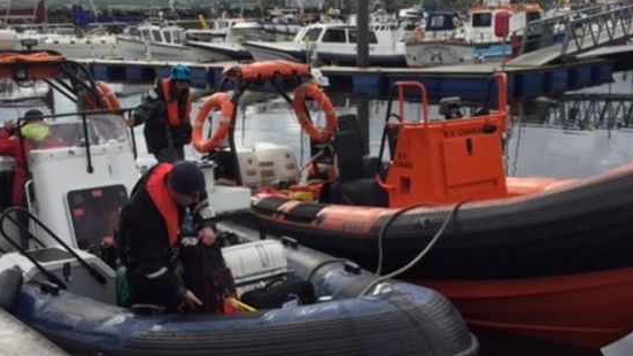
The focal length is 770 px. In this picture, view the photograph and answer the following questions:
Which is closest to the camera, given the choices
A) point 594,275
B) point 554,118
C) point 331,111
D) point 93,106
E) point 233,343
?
point 233,343

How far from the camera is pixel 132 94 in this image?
27473 millimetres

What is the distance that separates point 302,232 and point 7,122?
274 centimetres

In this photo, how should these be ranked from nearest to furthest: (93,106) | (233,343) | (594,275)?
(233,343), (594,275), (93,106)

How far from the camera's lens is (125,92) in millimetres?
28370

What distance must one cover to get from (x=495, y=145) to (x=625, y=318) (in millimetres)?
1851

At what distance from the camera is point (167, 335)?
3850mm

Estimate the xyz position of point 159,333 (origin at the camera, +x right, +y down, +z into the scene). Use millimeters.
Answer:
(-808, 800, 3875)

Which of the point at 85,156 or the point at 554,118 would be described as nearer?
the point at 85,156

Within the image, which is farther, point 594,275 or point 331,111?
point 331,111

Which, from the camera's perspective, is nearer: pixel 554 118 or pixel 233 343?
pixel 233 343

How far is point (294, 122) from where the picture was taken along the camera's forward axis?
20.3m

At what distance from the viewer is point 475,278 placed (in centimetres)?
590

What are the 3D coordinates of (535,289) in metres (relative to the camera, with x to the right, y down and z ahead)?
(1.60, 0.82, 5.70)

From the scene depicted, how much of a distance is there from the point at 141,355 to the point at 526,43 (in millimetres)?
26429

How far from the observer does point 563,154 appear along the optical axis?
14.3m

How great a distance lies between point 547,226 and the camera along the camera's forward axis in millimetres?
5449

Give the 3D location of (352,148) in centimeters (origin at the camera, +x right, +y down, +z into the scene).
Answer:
(35, -29, 752)

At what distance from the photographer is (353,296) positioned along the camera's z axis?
14.9 ft

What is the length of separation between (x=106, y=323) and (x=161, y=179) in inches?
33.2

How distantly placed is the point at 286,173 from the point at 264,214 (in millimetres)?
1151

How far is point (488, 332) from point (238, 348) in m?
3.06

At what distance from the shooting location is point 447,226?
5.86 meters
